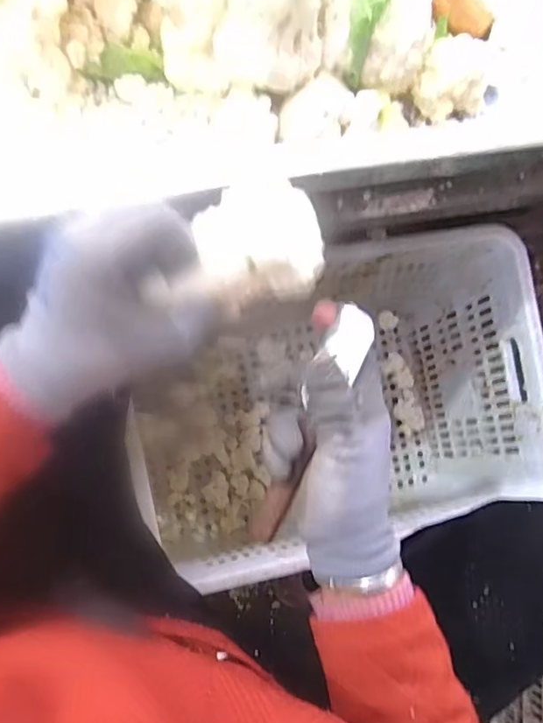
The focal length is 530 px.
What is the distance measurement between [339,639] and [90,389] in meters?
0.219

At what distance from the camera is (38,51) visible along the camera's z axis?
485mm

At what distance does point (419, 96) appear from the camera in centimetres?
59.2

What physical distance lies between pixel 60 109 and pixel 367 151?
0.898 feet

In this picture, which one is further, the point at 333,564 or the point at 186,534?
the point at 186,534

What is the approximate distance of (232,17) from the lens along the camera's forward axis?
48.8 centimetres

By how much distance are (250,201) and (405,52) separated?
0.967 feet

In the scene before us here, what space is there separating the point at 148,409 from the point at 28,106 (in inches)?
16.76

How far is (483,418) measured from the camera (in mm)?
804

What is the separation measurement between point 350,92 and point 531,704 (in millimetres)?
857

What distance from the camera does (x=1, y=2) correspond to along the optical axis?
478 millimetres

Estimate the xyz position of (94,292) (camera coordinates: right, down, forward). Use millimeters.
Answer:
(-89, -31, 267)

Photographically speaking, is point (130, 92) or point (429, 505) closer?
point (130, 92)

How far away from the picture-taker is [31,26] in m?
0.480

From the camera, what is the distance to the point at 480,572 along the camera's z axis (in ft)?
1.446

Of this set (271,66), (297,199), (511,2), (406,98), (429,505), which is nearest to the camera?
(297,199)

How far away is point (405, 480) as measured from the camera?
2.979 feet

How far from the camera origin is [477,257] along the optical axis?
783mm

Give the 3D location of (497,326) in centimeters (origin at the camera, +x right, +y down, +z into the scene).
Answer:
(29.4, -3.4, 76.4)

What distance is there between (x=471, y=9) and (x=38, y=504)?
0.628 metres

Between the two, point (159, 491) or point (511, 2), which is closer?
point (511, 2)

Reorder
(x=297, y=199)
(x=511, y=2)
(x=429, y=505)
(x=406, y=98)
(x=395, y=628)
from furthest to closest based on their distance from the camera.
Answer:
1. (x=429, y=505)
2. (x=511, y=2)
3. (x=406, y=98)
4. (x=297, y=199)
5. (x=395, y=628)

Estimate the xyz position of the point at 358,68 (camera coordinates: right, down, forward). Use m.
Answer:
(0.071, -0.245, 0.536)
